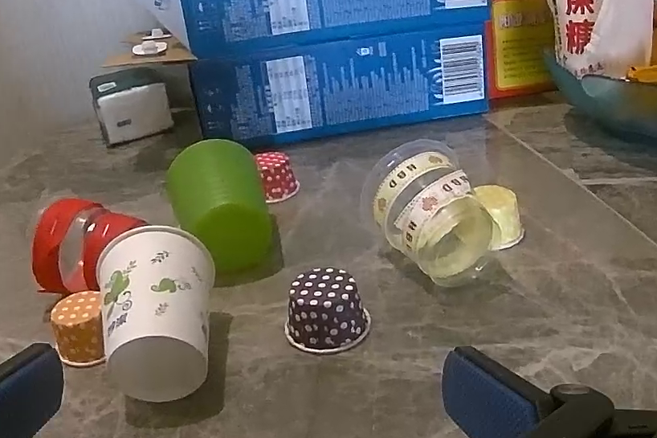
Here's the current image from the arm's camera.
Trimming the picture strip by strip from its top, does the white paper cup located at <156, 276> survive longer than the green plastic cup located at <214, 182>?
Yes
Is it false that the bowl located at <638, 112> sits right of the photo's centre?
No
